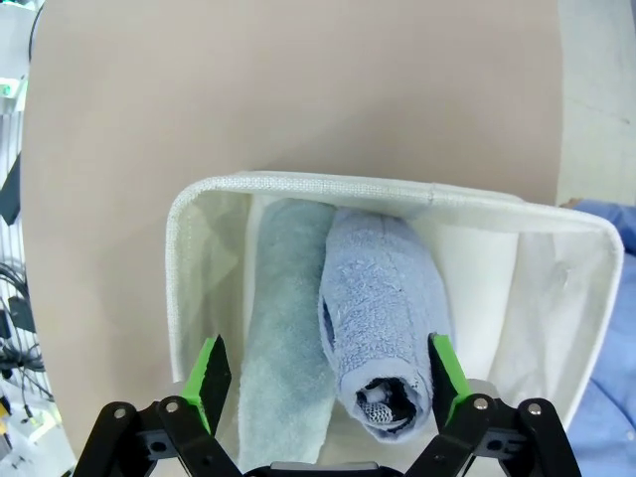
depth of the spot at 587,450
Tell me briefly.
It's 0.302 m away.
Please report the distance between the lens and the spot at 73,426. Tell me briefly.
Approximately 0.401 m.
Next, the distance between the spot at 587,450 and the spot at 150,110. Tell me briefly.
About 0.624 m, straight-line.
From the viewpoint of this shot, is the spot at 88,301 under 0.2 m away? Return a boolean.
False
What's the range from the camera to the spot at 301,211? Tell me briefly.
Around 0.290 m.
